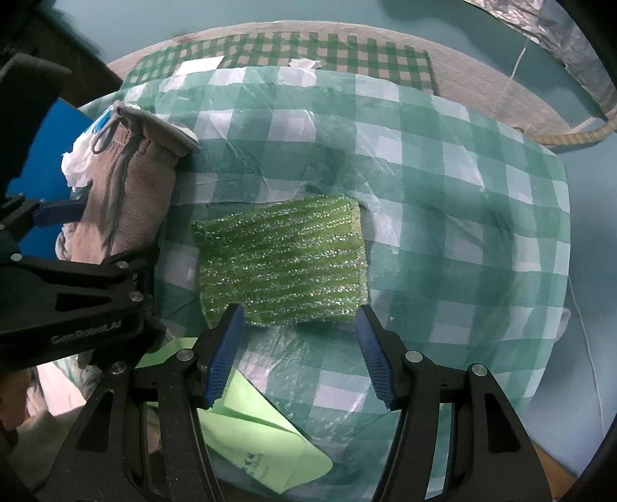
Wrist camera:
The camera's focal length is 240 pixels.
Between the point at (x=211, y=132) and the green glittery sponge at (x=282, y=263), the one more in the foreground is the green glittery sponge at (x=282, y=263).
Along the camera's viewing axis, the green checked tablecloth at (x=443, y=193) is 14.4 cm out.
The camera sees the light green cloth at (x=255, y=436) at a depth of 13.9 cm.
